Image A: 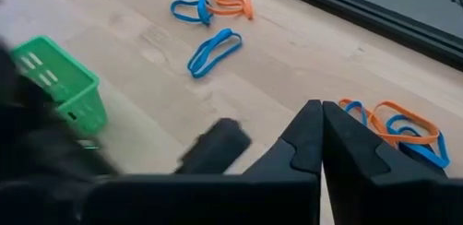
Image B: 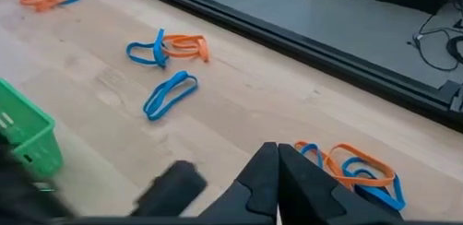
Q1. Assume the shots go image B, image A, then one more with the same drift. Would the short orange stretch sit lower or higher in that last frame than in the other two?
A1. higher

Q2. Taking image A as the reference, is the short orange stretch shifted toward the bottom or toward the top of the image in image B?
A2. toward the bottom

